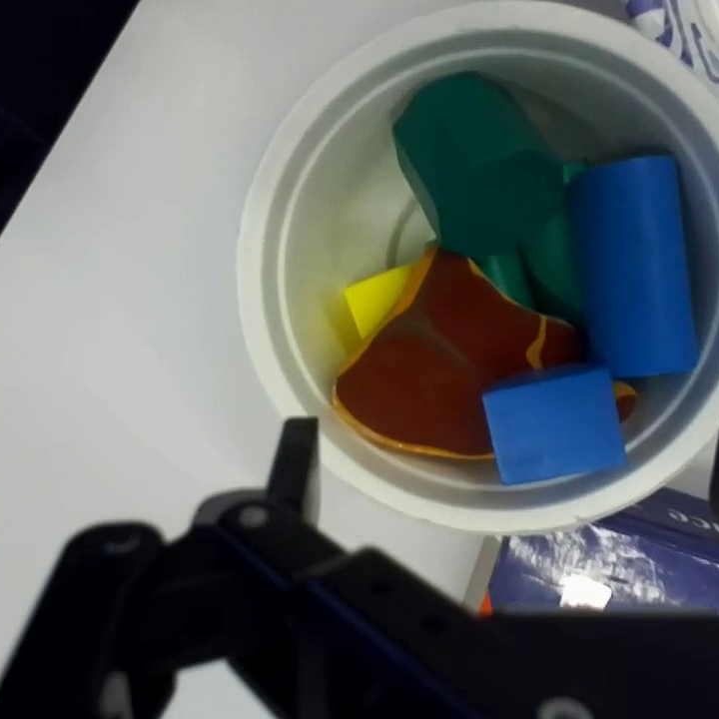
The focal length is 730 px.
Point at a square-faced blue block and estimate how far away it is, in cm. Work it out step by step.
Location: (555, 426)
Edge pixels: (489, 434), (617, 412)
Size in pixels = √((617 - 489)² + (434 - 412)²) = 130 px
True size ≈ 3.9 cm
Depth = focal length × true size / size in pixels = 730 × 3.9 / 130 = 21.9 cm
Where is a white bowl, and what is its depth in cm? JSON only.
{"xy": [262, 251], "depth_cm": 22.1}
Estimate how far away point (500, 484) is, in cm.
24.1
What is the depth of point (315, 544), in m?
0.11
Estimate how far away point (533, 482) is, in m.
0.24
